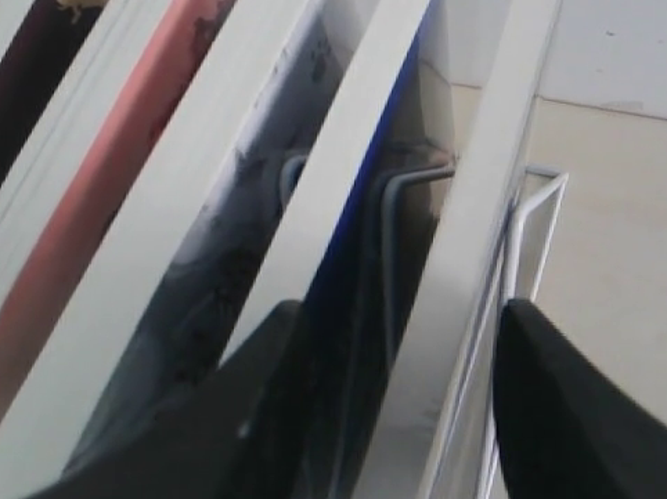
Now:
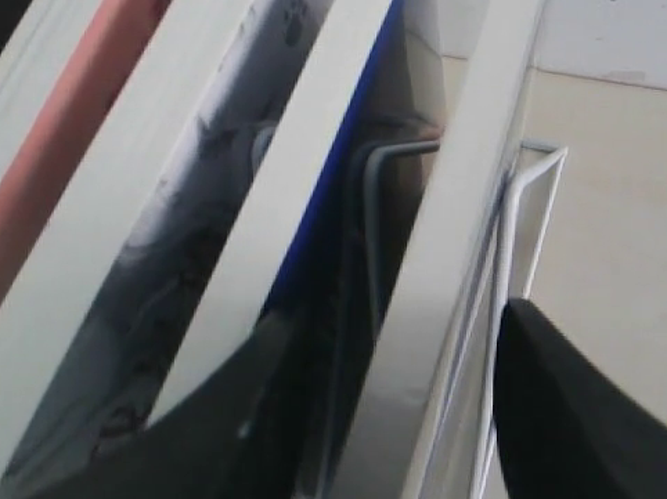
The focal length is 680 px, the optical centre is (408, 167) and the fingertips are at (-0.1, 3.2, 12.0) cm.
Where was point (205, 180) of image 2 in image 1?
[240, 205]
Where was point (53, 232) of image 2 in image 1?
[109, 246]
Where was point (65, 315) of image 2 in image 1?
[119, 325]
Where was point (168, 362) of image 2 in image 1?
[202, 372]
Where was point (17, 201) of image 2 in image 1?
[73, 221]
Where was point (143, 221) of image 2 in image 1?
[187, 242]
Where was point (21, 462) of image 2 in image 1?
[76, 459]
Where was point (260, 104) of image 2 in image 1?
[288, 135]
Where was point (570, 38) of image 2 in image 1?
[572, 68]
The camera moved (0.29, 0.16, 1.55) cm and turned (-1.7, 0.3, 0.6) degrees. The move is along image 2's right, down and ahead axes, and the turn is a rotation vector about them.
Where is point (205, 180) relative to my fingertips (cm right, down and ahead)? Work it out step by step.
In image 1: (240, 205)
Lens distortion: small
With the camera's turn undone = (240, 205) rotated by (1.7, -0.3, -0.6) degrees = (237, 187)
Disparity in x = 237 - 205 = 32 px
Pixels from centre = 237 - 408 = -171 px
Depth = (focal length * move right - pixels from centre * move ahead) / disparity = (680 * 0.29 - (-171) * 1.55) / 32 = (197.2 - (-265.05)) / 32 = 462.25 / 32 = 14.4 cm
Right of the camera = (x - centre x) * depth / focal length = (205 - 408) * 14.4 / 680 = -4.3 cm
Down from the camera = (y - centre y) * depth / focal length = (180 - 167) * 14.4 / 680 = 0.3 cm
From the fingertips = (right, down, depth) - fingertips = (-4.3, 0.3, 14.4) - (-0.1, 3.2, 12.0) = (-4.2, -2.9, 2.4) cm
If I closed now, would that point be between the fingertips? no
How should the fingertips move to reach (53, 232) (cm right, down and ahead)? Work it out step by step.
In image 1: (109, 246)
Lens distortion: small
With the camera's turn undone = (109, 246) rotated by (1.7, -0.3, -0.6) degrees = (106, 229)
Disparity in x = 106 - 53 = 53 px
Pixels from centre = 106 - 408 = -302 px
Depth = (focal length * move right - pixels from centre * move ahead) / disparity = (680 * 0.29 - (-302) * 1.55) / 53 = (197.2 - (-468.1)) / 53 = 665.3 / 53 = 12.6 cm
Right of the camera = (x - centre x) * depth / focal length = (53 - 408) * 12.6 / 680 = -6.6 cm
Down from the camera = (y - centre y) * depth / focal length = (232 - 167) * 12.6 / 680 = 1.2 cm
From the fingertips = (right, down, depth) - fingertips = (-6.6, 1.2, 12.6) - (-0.1, 3.2, 12.0) = (-6.5, -2.0, 0.6) cm
If I closed now, would that point be between the fingertips? no
